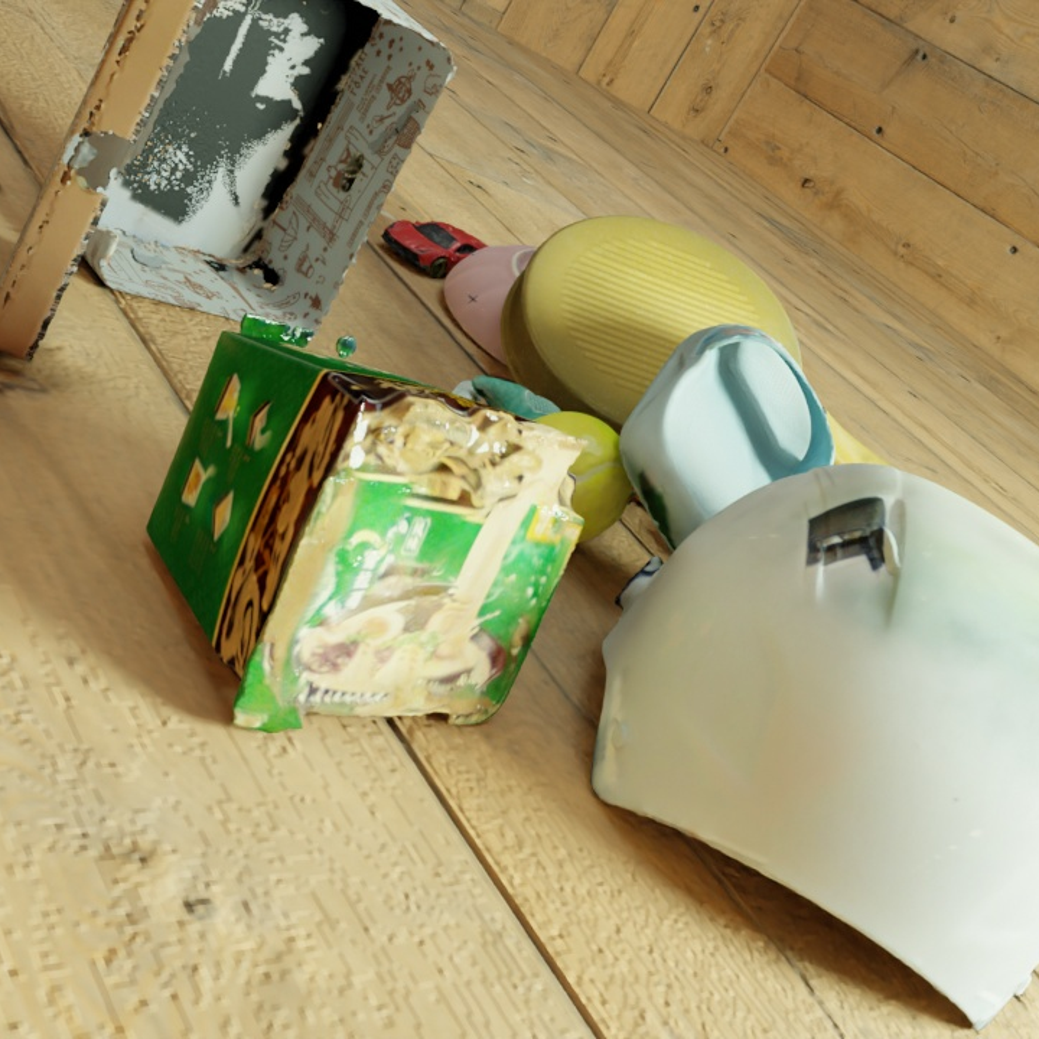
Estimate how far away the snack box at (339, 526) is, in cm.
46.0
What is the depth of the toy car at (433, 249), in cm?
96.9
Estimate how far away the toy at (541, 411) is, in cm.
74.1
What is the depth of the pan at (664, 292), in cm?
88.5
